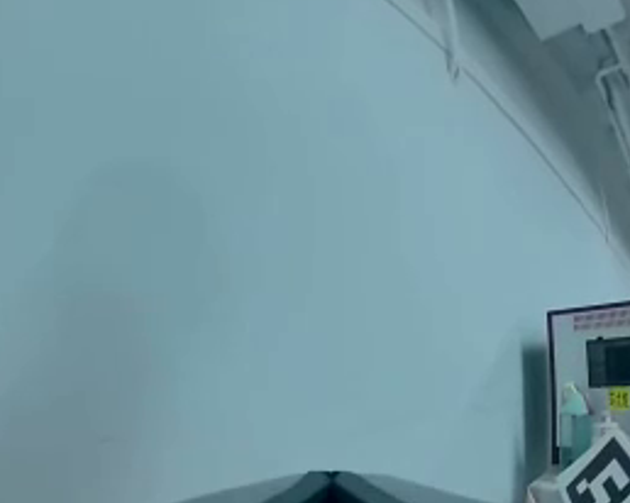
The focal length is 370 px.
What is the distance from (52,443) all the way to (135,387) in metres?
0.114

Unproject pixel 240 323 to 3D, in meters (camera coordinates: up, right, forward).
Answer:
(-0.099, -0.104, 0.501)

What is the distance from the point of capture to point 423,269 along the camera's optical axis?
31.35 inches

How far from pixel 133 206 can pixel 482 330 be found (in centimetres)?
85.6

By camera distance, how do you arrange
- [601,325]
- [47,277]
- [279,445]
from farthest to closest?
[601,325] → [279,445] → [47,277]

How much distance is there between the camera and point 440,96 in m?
1.089

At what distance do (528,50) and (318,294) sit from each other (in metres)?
2.938

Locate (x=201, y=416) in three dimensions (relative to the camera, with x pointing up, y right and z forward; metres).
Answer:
(-0.208, -0.147, 0.431)

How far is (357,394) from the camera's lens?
23.30 inches

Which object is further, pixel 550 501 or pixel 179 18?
pixel 550 501

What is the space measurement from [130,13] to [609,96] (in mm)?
2952

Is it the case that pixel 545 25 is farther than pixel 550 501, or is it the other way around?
pixel 545 25

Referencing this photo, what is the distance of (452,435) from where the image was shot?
2.379ft

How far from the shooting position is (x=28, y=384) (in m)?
0.325

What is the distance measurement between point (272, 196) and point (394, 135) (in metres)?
0.414

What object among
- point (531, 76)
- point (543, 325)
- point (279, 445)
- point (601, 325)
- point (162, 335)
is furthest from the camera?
point (531, 76)

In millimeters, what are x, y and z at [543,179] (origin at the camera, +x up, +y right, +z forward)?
(384, 1140, 1670)

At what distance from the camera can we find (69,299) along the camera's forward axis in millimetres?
377

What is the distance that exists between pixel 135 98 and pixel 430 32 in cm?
110.8

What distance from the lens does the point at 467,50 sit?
1.417 meters

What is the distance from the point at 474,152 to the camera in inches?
45.10

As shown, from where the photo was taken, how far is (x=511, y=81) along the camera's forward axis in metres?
1.767

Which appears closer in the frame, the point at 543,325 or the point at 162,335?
the point at 162,335
